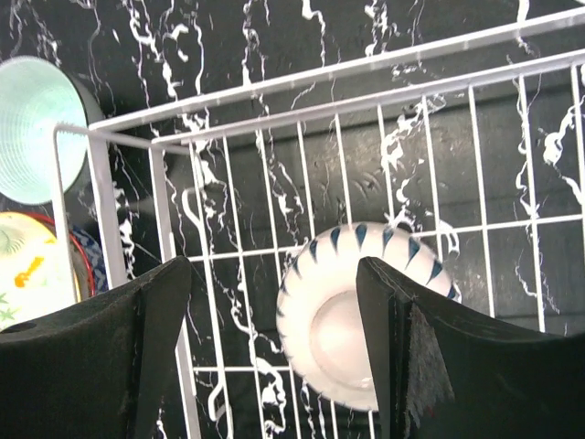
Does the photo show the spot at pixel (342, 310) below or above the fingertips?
below

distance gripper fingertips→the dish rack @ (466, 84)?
approx. 6 inches

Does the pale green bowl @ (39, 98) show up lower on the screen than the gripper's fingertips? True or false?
false

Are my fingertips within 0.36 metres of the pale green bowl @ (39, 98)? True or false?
true

